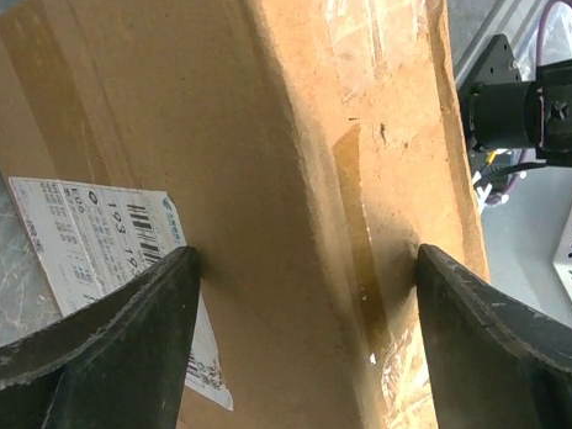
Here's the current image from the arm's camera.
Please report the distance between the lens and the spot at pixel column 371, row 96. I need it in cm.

12.7 cm

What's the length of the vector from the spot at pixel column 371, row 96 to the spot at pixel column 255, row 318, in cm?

6.4 cm

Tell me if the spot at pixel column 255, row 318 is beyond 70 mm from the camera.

yes

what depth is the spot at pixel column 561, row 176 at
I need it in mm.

674 mm

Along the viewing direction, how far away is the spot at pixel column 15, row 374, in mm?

69 mm

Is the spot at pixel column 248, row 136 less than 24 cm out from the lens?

yes

